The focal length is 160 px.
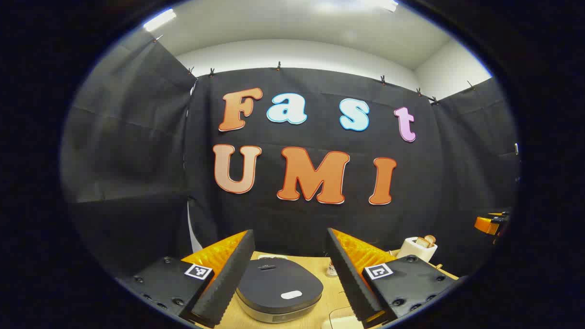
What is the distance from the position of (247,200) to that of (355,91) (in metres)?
1.003

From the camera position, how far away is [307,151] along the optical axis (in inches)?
31.35

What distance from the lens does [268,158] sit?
2.632ft

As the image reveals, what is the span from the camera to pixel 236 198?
0.807 metres

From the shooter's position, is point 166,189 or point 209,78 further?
point 209,78

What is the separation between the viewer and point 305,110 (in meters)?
0.829

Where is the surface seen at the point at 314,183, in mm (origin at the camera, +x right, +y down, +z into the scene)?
(112, 113, 783)

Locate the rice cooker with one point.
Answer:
[279, 290]

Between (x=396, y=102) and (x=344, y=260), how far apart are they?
1.170m

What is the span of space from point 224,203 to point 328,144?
2.313ft

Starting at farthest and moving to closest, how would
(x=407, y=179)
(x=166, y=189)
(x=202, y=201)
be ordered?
(x=202, y=201) → (x=407, y=179) → (x=166, y=189)

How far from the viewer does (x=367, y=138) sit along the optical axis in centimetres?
80.0

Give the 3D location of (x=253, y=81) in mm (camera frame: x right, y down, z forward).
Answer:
(-252, -623, 859)

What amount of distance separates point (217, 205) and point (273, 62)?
1.177m

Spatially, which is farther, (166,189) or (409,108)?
(409,108)

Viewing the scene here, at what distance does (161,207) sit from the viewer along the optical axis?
0.591 m

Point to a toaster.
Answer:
(416, 248)

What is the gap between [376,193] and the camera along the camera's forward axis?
771 mm

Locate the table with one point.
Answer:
[331,299]

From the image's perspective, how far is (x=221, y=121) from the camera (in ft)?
2.759
